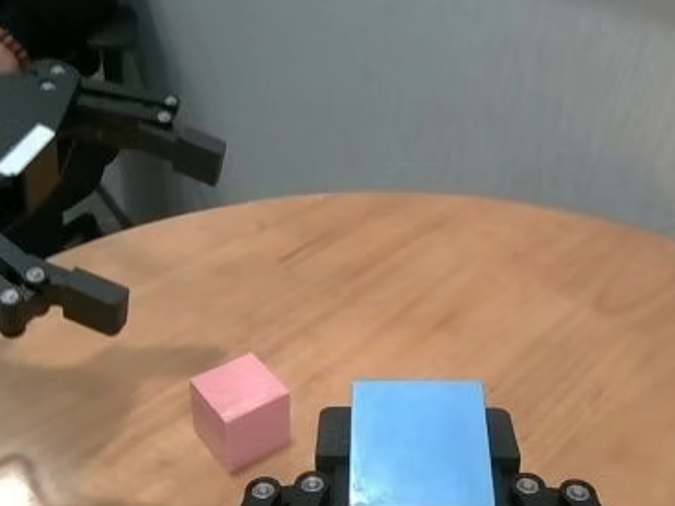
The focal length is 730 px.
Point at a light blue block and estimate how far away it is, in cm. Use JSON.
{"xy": [422, 466], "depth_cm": 13.9}
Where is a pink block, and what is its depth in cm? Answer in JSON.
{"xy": [238, 398], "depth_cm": 29.1}
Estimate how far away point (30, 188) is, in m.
0.25
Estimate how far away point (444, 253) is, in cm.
44.6
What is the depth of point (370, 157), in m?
0.81
